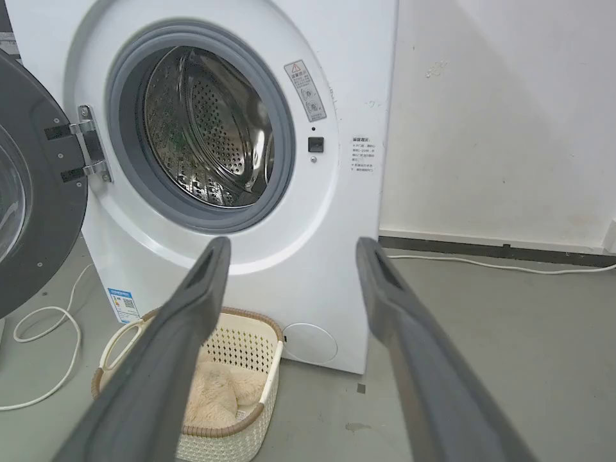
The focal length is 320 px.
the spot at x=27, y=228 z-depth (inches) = 18.4
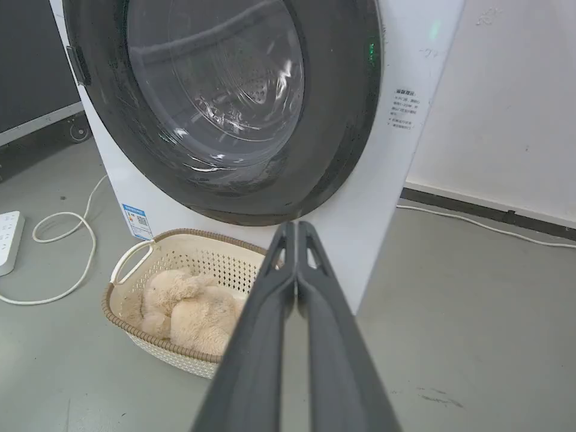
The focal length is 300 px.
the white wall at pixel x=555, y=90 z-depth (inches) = 27.3
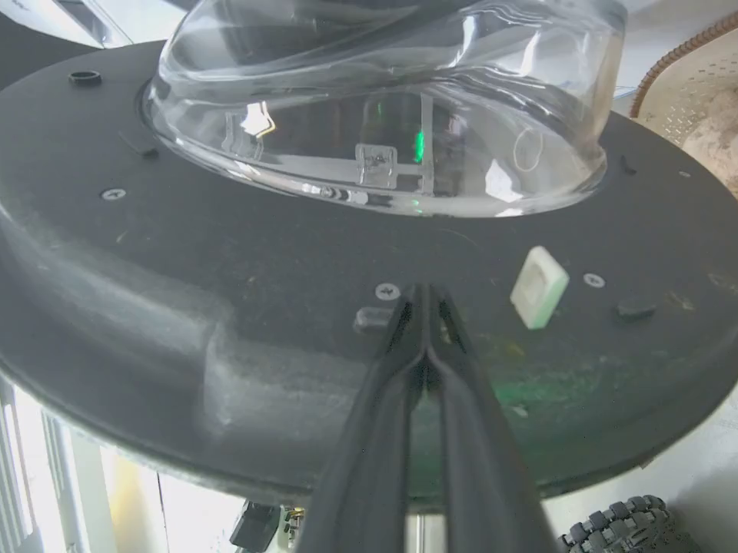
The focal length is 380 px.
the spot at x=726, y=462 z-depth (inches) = 17.8
